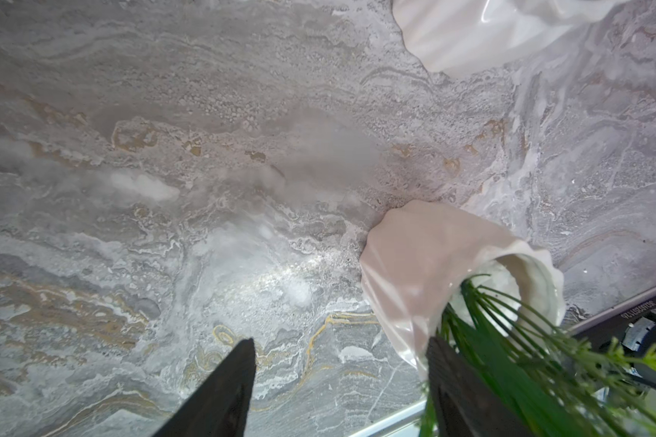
Report the horizontal and vertical correction that brings the gripper in line with the white flower pot at column 460, row 241. Give it in m.
=> Right by 0.058 meters / up by 0.016 meters.
Along the line the hand is pointing, how far ahead of the fingertips does the white flower pot at column 460, row 241 lie, in m?
=> 0.042 meters.
